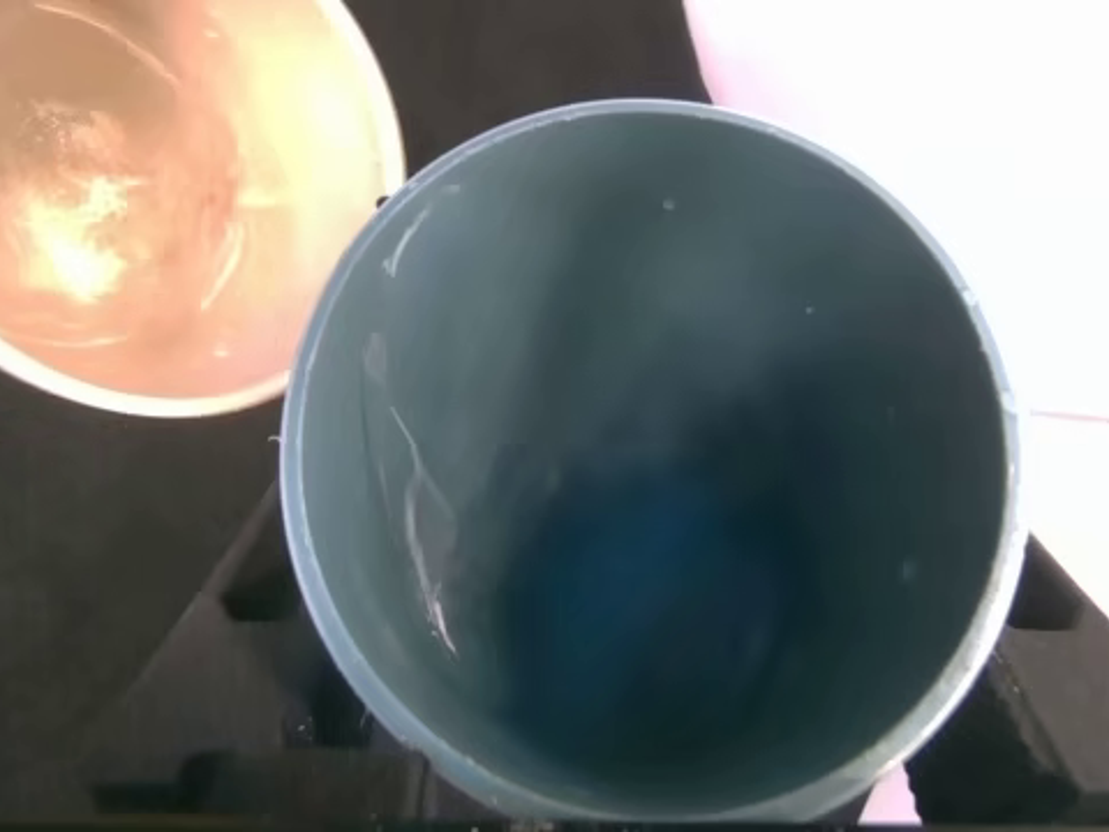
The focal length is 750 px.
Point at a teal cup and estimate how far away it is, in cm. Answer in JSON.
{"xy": [652, 463], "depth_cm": 12.7}
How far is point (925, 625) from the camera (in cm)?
7.7
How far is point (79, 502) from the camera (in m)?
0.19
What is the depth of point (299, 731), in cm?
7.3
